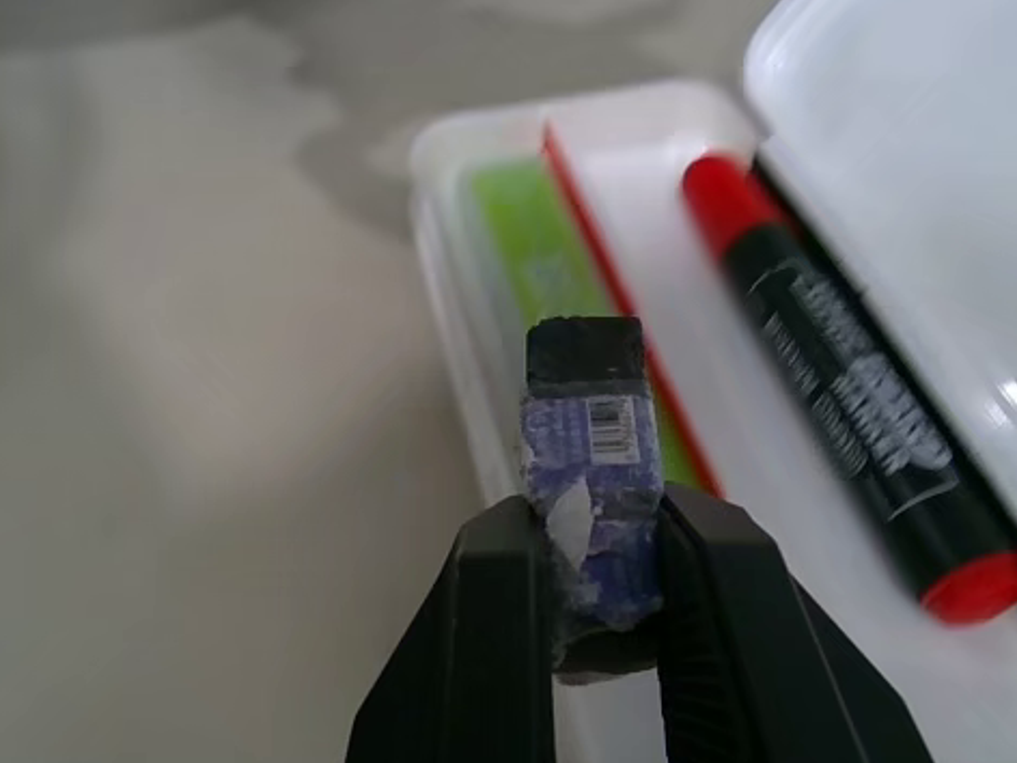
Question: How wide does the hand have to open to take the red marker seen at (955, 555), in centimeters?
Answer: It's about 1.9cm across.

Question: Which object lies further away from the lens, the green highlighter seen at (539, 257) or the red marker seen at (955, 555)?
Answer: That would be the green highlighter.

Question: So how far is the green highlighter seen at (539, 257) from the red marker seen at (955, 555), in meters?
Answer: The distance is about 0.108m.

